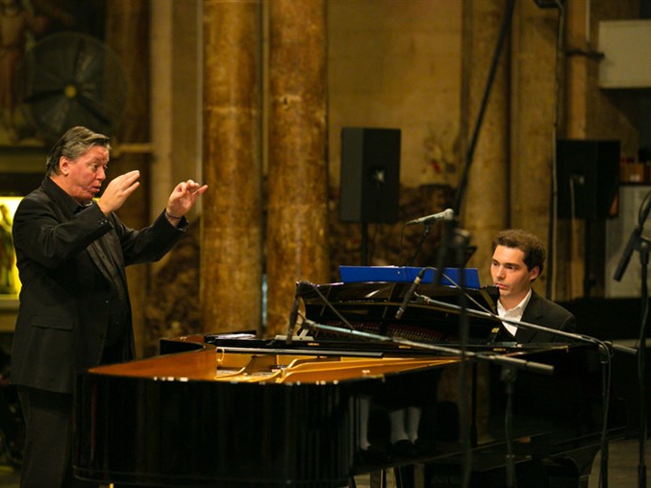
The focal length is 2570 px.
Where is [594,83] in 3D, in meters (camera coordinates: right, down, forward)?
(2.29, -1.37, 21.80)

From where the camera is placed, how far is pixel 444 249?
23.8 ft

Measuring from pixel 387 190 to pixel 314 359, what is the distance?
7519 millimetres

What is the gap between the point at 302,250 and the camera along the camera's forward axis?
1761cm

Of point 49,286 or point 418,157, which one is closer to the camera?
point 49,286

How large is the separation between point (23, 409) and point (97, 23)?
12.6 m

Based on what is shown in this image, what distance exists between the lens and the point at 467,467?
7.55m

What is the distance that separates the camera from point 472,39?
69.0 ft

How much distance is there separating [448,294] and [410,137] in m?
12.1

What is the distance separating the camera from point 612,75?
21828 millimetres

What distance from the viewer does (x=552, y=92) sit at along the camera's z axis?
69.7 feet

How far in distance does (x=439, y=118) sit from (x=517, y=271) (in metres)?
11.5

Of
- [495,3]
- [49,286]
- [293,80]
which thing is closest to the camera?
[49,286]

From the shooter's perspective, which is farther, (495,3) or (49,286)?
(495,3)

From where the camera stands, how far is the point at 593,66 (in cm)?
2176

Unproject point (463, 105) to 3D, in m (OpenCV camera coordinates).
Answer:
(1.15, -1.17, 21.54)

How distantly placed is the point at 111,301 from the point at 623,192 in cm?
1247

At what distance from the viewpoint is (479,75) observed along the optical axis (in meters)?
21.0

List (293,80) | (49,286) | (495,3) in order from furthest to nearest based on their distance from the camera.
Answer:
1. (495,3)
2. (293,80)
3. (49,286)

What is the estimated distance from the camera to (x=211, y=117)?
1828 centimetres

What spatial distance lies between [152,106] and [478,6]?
2993mm

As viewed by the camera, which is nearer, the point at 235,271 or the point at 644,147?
the point at 235,271

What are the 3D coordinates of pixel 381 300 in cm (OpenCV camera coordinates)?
(21, 22, 981)
